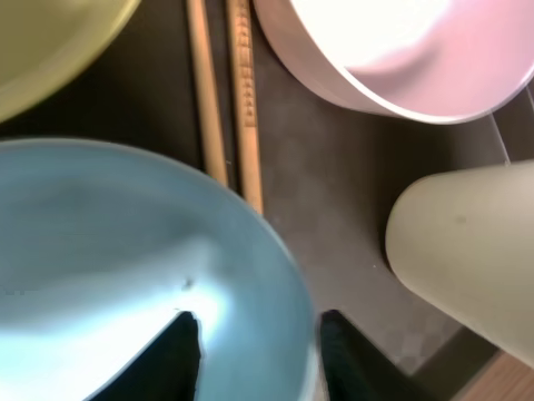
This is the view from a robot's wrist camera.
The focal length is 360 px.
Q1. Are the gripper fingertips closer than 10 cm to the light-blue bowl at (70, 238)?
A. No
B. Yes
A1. B

